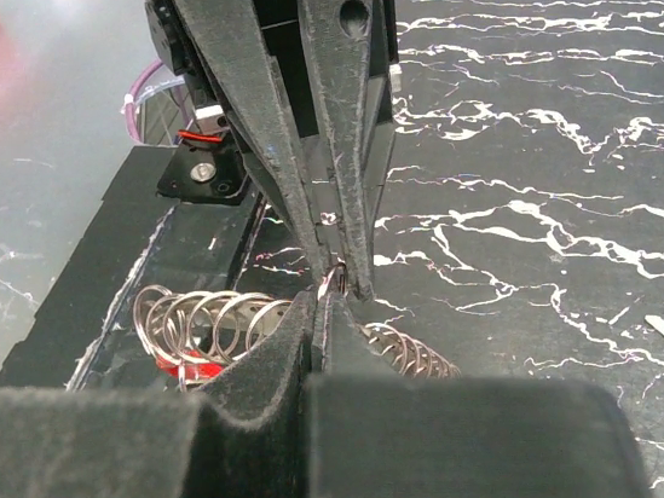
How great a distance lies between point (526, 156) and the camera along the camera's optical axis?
1.298 ft

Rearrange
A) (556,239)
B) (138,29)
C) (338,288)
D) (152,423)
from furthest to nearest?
(138,29), (556,239), (338,288), (152,423)

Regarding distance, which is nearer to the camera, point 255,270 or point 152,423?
point 152,423

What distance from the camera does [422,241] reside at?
0.36 m

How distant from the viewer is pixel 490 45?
494mm

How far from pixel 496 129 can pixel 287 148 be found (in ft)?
1.04

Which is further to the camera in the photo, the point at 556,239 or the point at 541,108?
the point at 541,108

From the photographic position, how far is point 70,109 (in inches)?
19.56

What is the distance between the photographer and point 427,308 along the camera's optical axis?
1.060 feet

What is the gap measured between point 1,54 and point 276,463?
668 millimetres

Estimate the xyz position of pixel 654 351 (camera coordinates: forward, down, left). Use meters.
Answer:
(0.291, 0.058, -0.183)

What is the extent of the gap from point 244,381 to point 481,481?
5.8 centimetres

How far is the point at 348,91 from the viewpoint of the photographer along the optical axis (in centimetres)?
14.3

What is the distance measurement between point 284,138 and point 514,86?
36.8 centimetres

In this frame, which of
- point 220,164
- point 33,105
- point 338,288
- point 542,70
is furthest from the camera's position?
point 33,105

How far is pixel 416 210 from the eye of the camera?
374 millimetres

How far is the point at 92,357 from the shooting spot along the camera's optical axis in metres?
0.33

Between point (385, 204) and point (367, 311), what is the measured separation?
0.09 meters

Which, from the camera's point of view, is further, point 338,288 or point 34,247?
point 34,247

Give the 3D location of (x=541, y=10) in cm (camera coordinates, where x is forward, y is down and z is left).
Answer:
(52.3, -24.4, -21.4)

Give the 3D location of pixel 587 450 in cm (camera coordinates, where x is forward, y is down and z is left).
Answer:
(3.1, 1.2, -1.5)

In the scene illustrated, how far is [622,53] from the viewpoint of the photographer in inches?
18.27

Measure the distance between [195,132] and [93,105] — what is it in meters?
0.13
